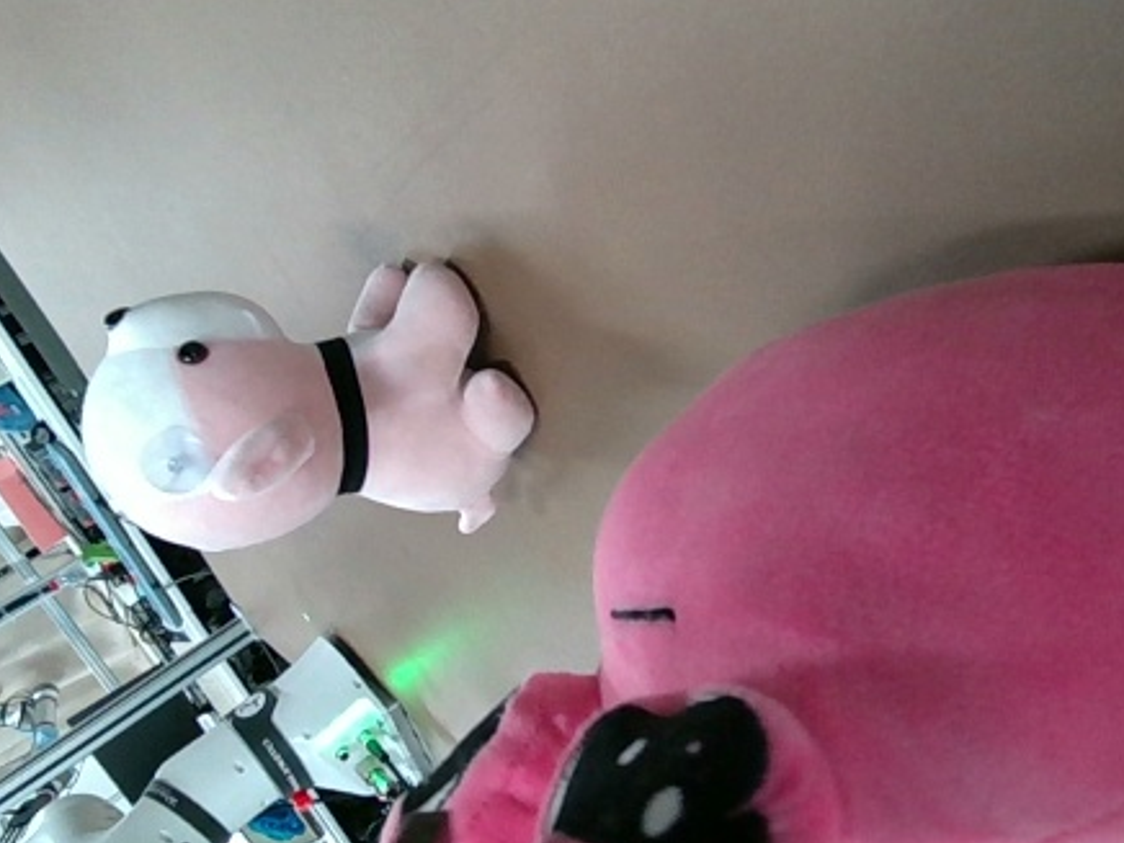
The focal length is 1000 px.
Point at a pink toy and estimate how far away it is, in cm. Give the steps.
Location: (228, 429)
Opposite edges: (82, 426), (522, 390)
Size in pixels = √((522 - 82)² + (426 - 390)²) = 441 px
Physical size ≈ 18.5 cm
Distance from the camera = focal length × physical size / size in pixels = 1000 × 18.5 / 441 = 42.0 cm
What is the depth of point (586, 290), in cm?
39.4
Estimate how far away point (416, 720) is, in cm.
113.5
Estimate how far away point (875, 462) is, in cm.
16.0
